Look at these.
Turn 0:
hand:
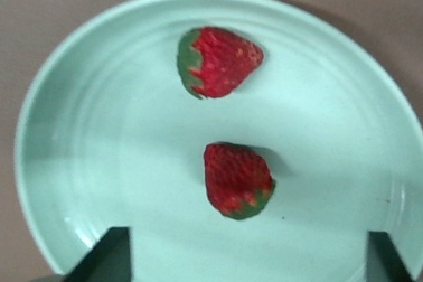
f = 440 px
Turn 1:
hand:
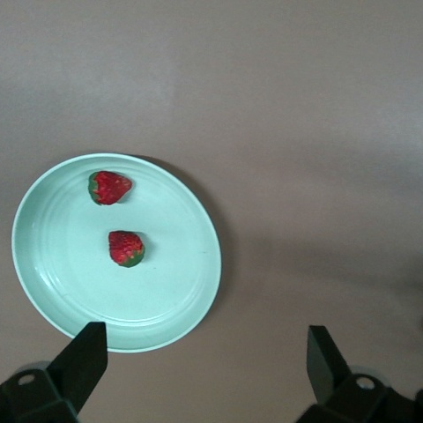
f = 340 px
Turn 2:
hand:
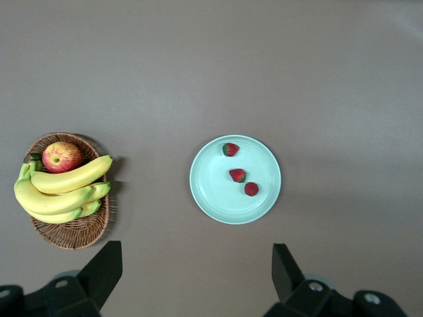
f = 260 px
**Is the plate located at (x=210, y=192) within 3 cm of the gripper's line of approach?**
No.

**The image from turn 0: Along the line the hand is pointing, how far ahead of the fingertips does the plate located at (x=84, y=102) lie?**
Counting only the direction the gripper points, the plate located at (x=84, y=102) is ahead of the jaw tips by 5.1 cm.

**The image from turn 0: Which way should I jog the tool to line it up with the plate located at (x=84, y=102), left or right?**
With the gripper as reference, the plate located at (x=84, y=102) sits to the left.

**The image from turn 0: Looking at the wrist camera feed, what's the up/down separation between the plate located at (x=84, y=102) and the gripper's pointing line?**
Viewed through the wrist-mounted camera, the plate located at (x=84, y=102) is displaced vertically from the gripper's boresight by 5.4 cm up.

